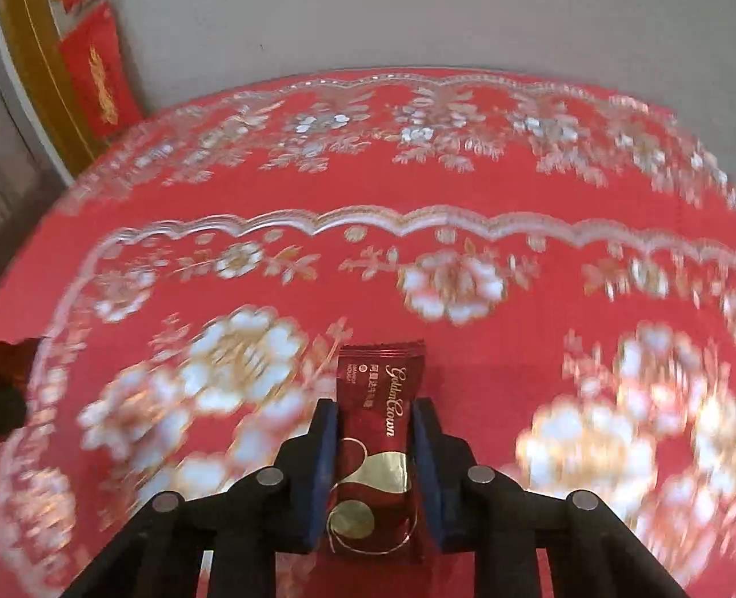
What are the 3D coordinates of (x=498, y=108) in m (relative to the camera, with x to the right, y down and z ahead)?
(0.118, -0.176, 0.273)

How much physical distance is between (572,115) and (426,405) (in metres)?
0.320

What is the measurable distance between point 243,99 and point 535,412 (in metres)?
0.451

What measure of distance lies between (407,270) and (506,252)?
0.052m

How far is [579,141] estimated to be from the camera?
23.2cm

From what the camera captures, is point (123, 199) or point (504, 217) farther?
point (123, 199)

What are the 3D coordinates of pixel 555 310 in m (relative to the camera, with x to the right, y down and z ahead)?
(0.085, 0.005, 0.143)

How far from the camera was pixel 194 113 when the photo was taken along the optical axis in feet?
1.264

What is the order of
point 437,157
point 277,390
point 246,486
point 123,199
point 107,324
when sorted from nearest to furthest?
point 246,486, point 277,390, point 107,324, point 437,157, point 123,199

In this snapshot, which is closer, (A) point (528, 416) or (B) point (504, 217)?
(A) point (528, 416)

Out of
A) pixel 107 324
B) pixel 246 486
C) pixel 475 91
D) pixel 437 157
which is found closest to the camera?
pixel 246 486

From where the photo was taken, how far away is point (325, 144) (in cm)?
25.6

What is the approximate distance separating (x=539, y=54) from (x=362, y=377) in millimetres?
457

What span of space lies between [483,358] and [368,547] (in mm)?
84

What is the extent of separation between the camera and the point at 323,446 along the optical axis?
0.297 feet

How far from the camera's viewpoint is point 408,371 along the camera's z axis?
0.391 ft

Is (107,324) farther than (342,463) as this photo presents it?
Yes

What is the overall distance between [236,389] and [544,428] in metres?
0.126

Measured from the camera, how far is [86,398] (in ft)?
0.471

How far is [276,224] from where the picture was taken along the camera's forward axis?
0.202m

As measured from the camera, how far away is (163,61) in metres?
0.392

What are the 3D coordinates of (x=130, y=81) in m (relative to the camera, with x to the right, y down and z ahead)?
(-0.403, -0.377, 0.409)

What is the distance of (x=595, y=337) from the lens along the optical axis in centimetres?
13.2
